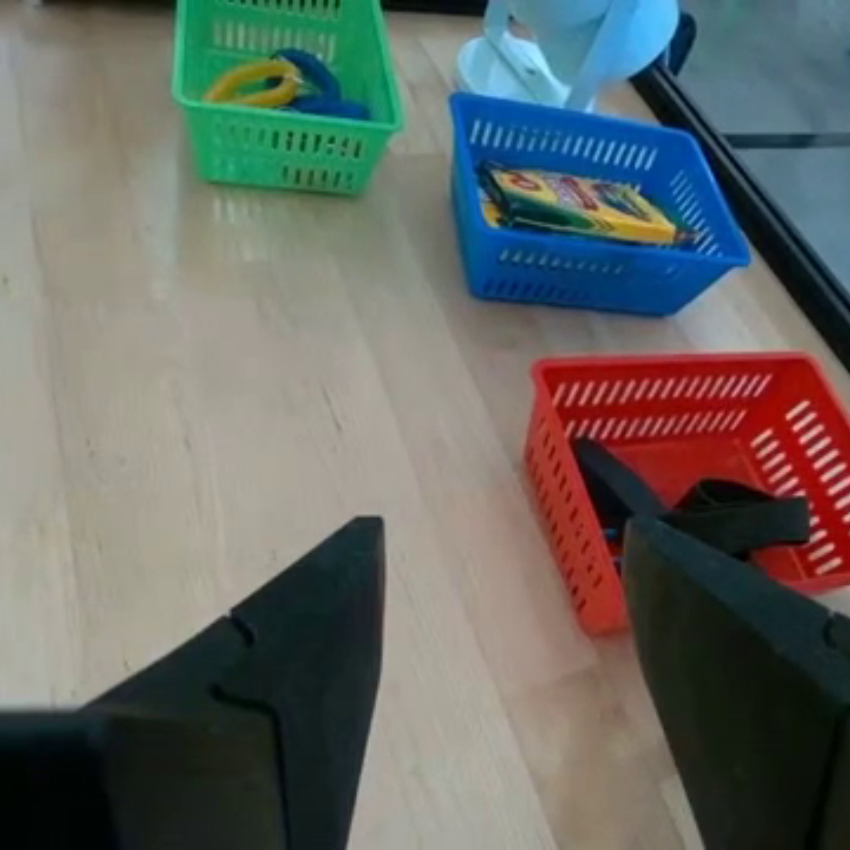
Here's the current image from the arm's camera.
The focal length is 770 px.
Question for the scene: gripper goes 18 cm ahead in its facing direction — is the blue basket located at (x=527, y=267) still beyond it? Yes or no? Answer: yes
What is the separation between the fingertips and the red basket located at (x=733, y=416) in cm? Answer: 31.0 cm
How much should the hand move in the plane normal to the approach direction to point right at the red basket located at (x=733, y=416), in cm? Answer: right by 13.5 cm / down by 7.9 cm
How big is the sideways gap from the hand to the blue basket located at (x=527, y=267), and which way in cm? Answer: right by 3.2 cm
